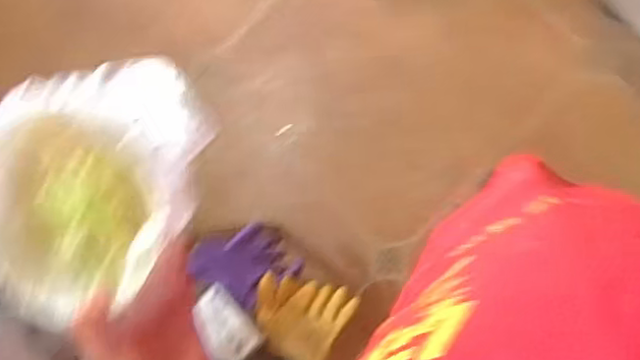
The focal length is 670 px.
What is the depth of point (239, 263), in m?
1.13
